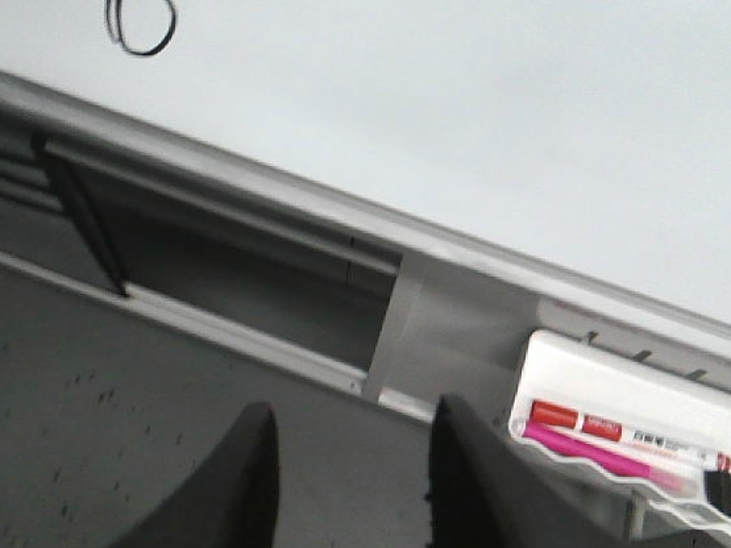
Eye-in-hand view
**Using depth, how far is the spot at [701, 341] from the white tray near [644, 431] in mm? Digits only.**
148

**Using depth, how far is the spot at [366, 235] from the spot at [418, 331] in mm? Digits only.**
201

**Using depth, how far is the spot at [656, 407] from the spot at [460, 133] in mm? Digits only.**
284

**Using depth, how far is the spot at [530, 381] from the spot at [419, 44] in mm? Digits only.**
274

